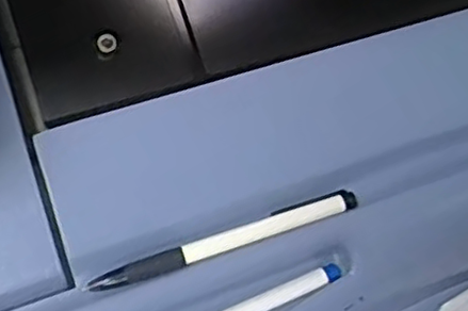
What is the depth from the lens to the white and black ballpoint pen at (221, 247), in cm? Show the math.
Edge pixels: (88, 290), (356, 197)
True size parallel to the image plane ~ 13.5 cm
Size in the image = sqrt((356 - 88)**2 + (290 - 197)**2) = 284 px
Focal length ~ 710 px
Distance from the camera = focal length * true size / size in the image = 710 * 13.5 / 284 = 33.8 cm
